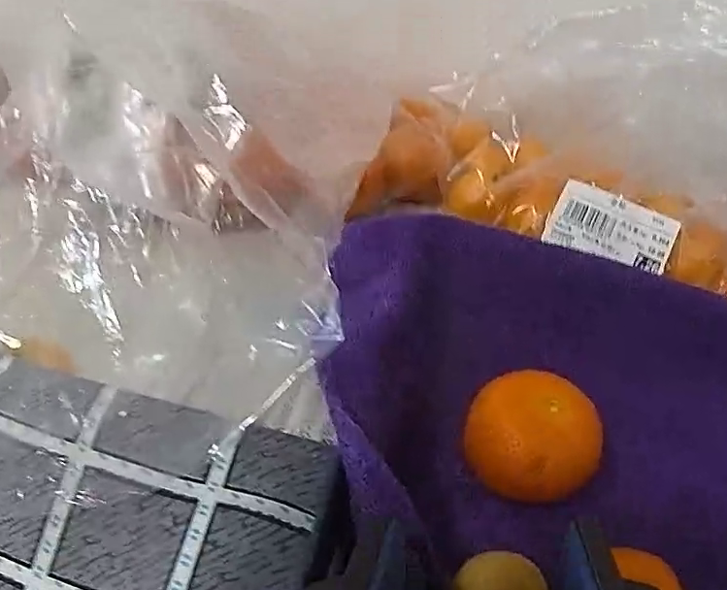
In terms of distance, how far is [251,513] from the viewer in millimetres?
150

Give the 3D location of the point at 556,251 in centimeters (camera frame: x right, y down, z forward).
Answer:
(6.9, -1.7, 20.8)

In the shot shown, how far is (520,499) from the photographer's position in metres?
0.152

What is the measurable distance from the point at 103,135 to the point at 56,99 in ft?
0.104

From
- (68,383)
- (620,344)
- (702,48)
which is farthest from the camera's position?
(702,48)

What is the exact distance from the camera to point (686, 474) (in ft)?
0.563

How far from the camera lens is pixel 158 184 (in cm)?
20.4

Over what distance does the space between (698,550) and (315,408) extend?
12.7cm

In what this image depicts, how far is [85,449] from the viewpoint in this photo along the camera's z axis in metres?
0.157

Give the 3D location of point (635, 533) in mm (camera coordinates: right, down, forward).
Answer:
(79, 70, 152)

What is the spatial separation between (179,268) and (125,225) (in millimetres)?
28

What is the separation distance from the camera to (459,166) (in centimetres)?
27.9

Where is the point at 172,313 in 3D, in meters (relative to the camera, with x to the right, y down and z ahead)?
(-0.062, 0.005, 0.185)

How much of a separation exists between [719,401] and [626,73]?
0.543 feet

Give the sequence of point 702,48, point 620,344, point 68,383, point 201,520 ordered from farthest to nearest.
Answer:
point 702,48 > point 620,344 > point 68,383 > point 201,520

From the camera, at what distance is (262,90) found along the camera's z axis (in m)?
0.236

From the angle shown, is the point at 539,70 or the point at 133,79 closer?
the point at 133,79

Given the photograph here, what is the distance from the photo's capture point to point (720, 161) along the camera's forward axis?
27.0cm

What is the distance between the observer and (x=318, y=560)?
11.6 cm

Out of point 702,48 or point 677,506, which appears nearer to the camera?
point 677,506

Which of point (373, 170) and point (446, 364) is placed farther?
point (373, 170)

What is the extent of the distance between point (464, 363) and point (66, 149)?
0.549 feet

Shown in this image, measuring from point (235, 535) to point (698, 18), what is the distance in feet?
0.916
